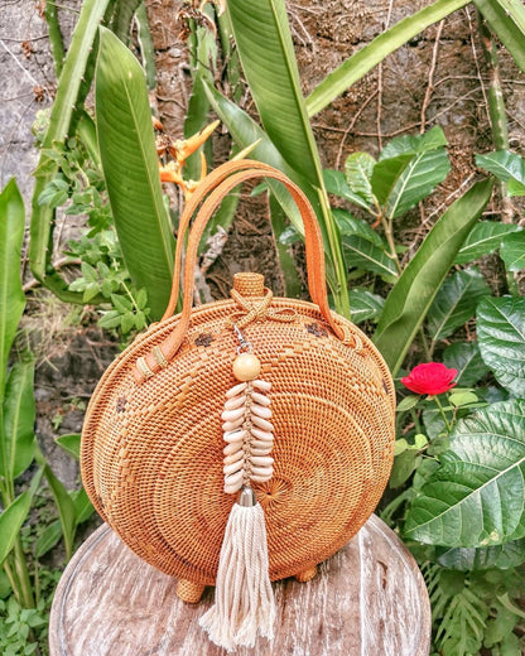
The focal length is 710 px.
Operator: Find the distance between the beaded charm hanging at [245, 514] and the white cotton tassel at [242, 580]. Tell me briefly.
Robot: It comes to 4.7 cm.
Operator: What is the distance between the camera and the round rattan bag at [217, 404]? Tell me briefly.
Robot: Somewhere near 44.8 cm.
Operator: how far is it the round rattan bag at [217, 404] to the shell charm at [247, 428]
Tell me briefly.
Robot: Around 2.4 cm.
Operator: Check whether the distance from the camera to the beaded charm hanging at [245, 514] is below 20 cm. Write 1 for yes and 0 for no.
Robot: 0
